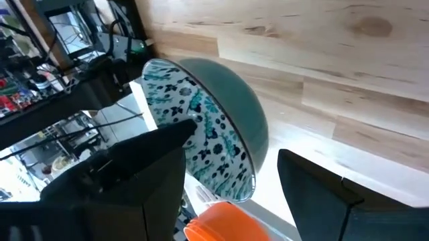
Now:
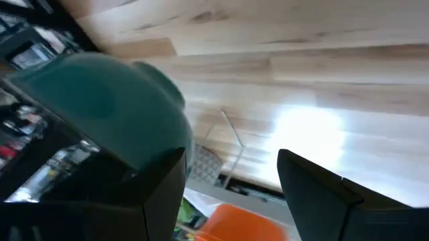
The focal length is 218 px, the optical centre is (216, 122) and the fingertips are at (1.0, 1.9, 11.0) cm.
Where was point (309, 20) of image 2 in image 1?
[352, 59]
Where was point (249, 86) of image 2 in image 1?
[275, 103]
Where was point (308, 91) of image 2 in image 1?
[329, 122]
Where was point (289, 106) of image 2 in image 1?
[306, 131]
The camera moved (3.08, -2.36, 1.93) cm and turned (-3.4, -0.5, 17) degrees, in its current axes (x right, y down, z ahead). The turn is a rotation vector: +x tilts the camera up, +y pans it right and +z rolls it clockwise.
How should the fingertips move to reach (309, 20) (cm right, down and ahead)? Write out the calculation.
Same point in image 1: (352, 59)
Lens distortion: small
Corrected for the turn = (352, 59) rotated by (3.4, 0.5, -17) degrees = (331, 6)
Shift in x = 331 - 309 = 22 px
Pixels from centre = 331 - 216 = 115 px
Depth = (focal length · move right - pixels from centre · move ahead) / shift = (218 · 3.08 - 115 · 1.93) / 22 = (671.44 - 221.95) / 22 = 449.49 / 22 = 20.4 cm
Right of the camera ≈ 8.8 cm
Down from the camera ≈ -9.7 cm
Offset = (right, down, depth) - fingertips = (8.8, -9.7, 20.4) - (1.0, 1.9, 11.0) = (7.8, -11.6, 9.4) cm
Between the fingers? no
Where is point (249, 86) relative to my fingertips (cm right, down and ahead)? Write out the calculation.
Same point in image 1: (275, 103)
Lens distortion: small
Corrected for the turn = (275, 103) rotated by (3.4, 0.5, -17) degrees = (267, 73)
Shift in x = 267 - 249 = 18 px
Pixels from centre = 267 - 216 = 51 px
Depth = (focal length · move right - pixels from centre · move ahead) / shift = (218 · 3.08 - 51 · 1.93) / 18 = (671.44 - 98.43) / 18 = 573.01 / 18 = 31.8 cm
Right of the camera = (x - centre x) · depth / focal length = (249 - 216) · 31.8 / 218 = 4.8 cm
Down from the camera = (y - centre y) · depth / focal length = (86 - 122) · 31.8 / 218 = -5.3 cm
Offset = (right, down, depth) - fingertips = (4.8, -5.3, 31.8) - (1.0, 1.9, 11.0) = (3.8, -7.2, 20.8) cm
Between the fingers? no
